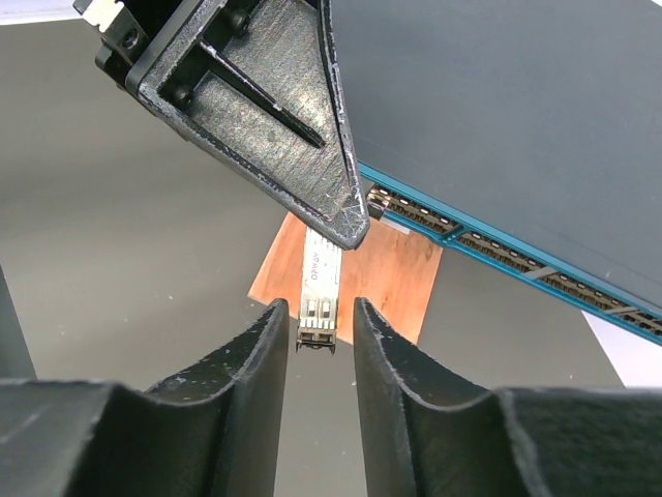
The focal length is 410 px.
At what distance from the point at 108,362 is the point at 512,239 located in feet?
1.337

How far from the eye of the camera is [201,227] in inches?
19.60

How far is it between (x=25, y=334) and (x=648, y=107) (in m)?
0.600

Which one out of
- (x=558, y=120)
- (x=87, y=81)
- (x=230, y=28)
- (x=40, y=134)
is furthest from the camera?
(x=87, y=81)

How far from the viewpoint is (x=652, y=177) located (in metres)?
0.289

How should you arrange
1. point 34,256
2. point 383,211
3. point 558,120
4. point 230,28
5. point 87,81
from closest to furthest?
point 230,28 → point 383,211 → point 558,120 → point 34,256 → point 87,81

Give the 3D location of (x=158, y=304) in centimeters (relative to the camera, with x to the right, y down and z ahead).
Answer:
(-19.4, 6.0, 45.6)

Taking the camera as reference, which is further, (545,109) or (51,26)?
(51,26)

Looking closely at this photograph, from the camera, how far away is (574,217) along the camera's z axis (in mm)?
260

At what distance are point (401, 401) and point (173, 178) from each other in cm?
49.9

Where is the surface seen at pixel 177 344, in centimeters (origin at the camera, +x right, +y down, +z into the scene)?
(-17.1, 10.3, 44.9)

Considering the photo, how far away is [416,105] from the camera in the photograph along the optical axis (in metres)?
0.253

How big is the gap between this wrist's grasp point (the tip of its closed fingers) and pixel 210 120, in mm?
75

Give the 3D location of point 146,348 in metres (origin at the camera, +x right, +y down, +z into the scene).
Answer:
(-0.201, 0.105, 0.438)

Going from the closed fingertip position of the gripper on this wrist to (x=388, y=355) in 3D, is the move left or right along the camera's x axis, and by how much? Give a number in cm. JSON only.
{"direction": "right", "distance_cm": 1.7}

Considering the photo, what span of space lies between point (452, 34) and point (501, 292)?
41.6 cm

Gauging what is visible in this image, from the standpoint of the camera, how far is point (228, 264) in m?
0.493

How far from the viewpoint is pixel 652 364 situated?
57.9 centimetres

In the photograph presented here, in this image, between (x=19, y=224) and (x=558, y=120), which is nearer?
(x=558, y=120)

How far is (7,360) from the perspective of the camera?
400mm

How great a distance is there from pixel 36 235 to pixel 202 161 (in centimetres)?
20.4

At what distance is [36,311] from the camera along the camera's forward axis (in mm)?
418

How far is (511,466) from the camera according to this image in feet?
0.118

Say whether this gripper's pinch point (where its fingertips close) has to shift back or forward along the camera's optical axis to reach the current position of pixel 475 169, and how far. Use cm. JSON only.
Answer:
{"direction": "forward", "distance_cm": 10.2}

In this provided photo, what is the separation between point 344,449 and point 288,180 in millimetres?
415

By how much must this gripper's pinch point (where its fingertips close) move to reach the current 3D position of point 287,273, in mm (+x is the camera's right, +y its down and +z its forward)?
(-51, 7, 355)
